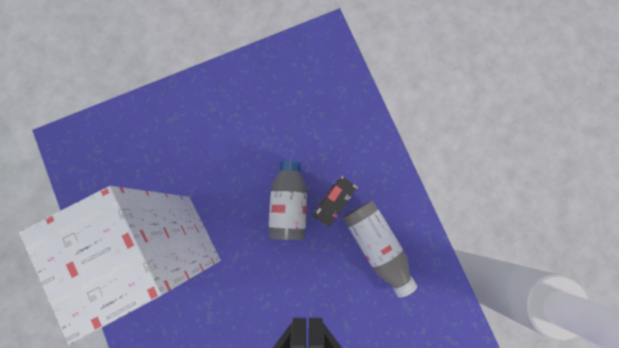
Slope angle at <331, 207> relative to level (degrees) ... 0 degrees
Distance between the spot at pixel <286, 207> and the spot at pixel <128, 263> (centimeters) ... 21 cm
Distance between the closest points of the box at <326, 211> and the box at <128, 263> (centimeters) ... 15 cm
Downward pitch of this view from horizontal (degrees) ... 83 degrees
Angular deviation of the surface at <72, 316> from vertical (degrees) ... 90 degrees
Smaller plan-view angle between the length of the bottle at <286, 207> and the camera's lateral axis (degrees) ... 87 degrees
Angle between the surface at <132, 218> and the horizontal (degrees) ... 90 degrees
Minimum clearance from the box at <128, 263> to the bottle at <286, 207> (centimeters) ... 8 cm
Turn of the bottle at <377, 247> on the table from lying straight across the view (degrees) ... 59 degrees
